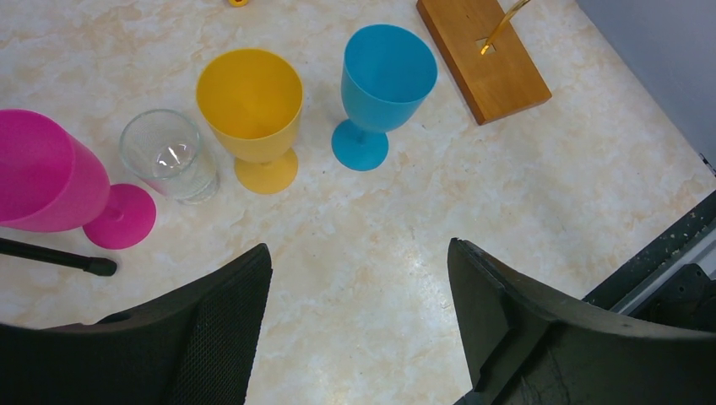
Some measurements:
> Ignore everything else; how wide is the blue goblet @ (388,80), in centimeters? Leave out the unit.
7.2
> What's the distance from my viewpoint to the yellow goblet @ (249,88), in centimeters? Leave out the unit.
33.3
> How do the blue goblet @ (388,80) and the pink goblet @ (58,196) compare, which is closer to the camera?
pink goblet
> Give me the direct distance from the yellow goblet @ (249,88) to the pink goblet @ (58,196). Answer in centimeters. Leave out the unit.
16.9
